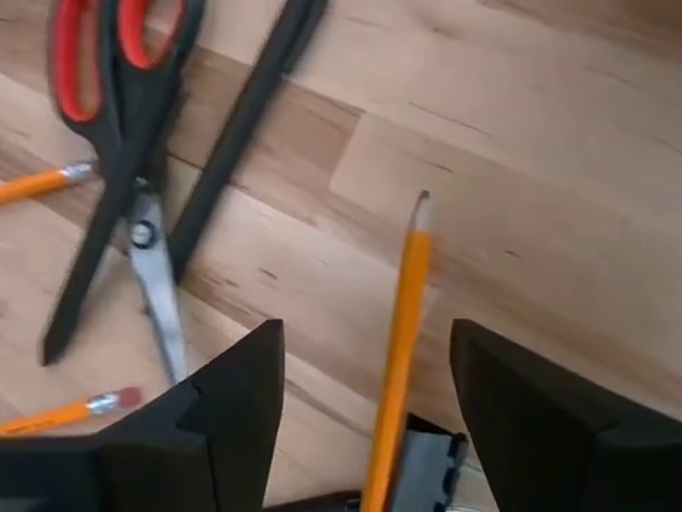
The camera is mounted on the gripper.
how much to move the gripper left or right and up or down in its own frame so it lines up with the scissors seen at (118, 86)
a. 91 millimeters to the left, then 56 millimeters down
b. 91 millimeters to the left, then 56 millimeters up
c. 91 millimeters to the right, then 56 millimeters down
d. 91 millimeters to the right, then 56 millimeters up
b
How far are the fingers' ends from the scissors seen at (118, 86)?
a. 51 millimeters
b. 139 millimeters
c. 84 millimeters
b
